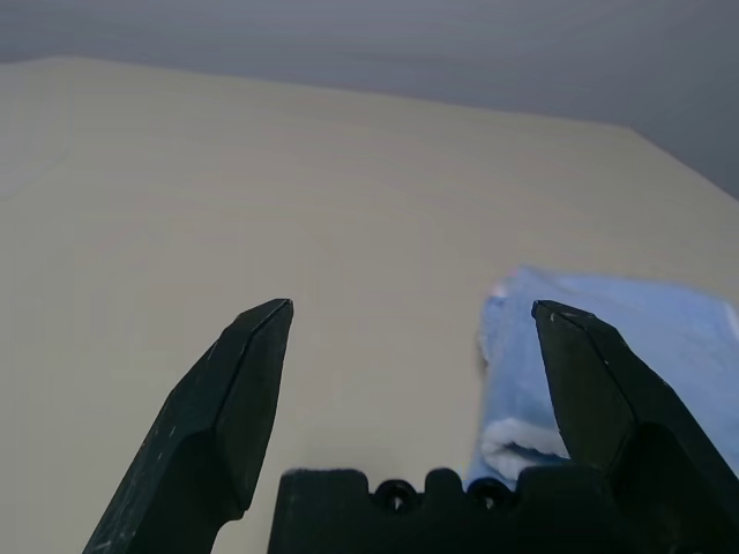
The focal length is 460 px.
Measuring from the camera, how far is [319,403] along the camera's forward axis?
0.741ft

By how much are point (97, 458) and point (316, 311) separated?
142 millimetres

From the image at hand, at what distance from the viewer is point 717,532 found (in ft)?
0.209

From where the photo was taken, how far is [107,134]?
0.538 metres

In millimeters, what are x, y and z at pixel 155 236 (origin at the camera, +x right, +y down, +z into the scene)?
(-159, -34, 347)

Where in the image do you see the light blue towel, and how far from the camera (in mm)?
(672,335), 252 mm

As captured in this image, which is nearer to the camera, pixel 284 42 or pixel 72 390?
pixel 72 390

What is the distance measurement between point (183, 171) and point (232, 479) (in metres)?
0.441

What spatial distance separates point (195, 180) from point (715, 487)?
457 mm

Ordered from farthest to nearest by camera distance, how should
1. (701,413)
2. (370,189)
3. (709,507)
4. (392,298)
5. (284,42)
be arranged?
1. (284,42)
2. (370,189)
3. (392,298)
4. (701,413)
5. (709,507)

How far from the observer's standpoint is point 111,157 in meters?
0.474

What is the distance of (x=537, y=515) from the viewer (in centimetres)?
5.8

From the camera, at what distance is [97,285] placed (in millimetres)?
285

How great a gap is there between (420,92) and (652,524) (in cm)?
84.6

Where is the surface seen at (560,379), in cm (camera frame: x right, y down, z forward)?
(4.6, 2.3, 10.5)

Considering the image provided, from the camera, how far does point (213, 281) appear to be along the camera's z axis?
0.997 ft

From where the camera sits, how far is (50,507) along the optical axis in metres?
0.166

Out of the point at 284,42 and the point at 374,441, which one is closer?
the point at 374,441
